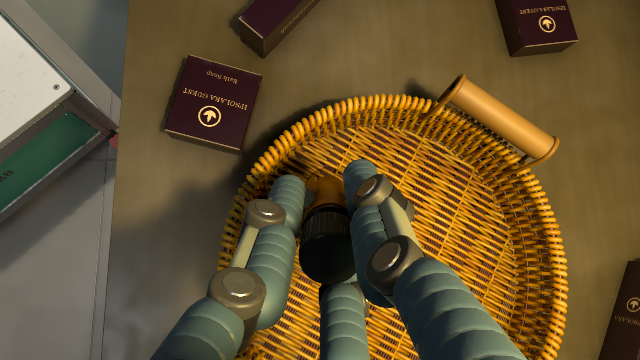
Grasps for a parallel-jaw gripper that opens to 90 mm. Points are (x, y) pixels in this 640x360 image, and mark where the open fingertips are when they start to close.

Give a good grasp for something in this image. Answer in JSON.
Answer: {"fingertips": [[153, 117], [276, 105]]}

